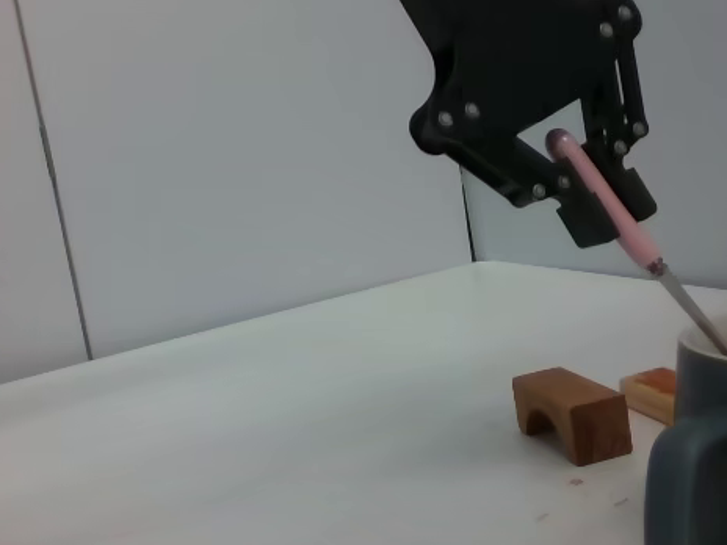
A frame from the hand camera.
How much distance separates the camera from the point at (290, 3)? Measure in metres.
0.875
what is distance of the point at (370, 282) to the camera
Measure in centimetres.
94.3
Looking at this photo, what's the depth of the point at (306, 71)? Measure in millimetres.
890
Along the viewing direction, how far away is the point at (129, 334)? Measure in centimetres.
84.8
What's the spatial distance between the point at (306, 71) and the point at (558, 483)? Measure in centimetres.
54.7
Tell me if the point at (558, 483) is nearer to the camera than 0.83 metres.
Yes.
